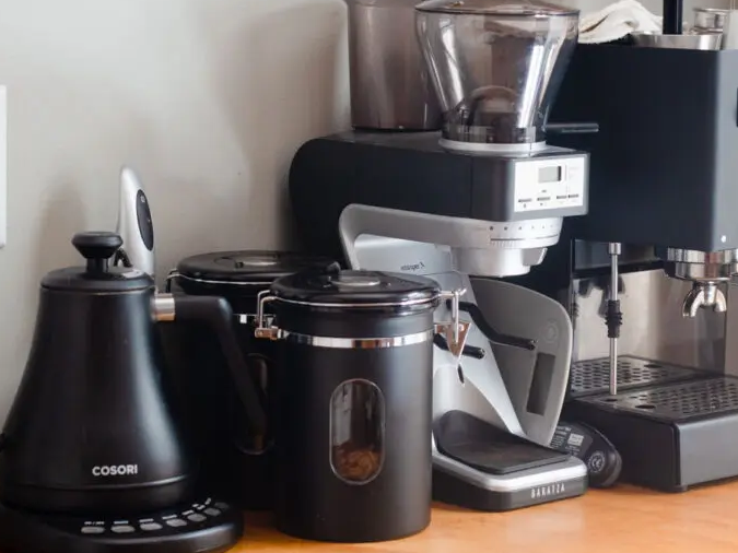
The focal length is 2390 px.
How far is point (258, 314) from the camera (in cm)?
162.0
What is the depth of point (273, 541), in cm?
159.7
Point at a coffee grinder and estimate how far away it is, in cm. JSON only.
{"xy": [473, 235], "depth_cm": 165.8}
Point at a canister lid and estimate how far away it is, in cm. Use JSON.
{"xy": [355, 289], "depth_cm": 159.0}
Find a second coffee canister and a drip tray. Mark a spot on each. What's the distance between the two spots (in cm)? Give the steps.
Second coffee canister: at (354, 401), depth ≈ 159.7 cm
Drip tray: at (699, 423), depth ≈ 174.7 cm
Offset across the image ≈ 25.0 cm
Depth offset = 174.7 - 159.7 = 15.0 cm
Total distance = sqrt(offset across the image^2 + depth offset^2) = sqrt(25.0^2 + 15.0^2) = 29.2 cm
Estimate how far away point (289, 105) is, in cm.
181.6
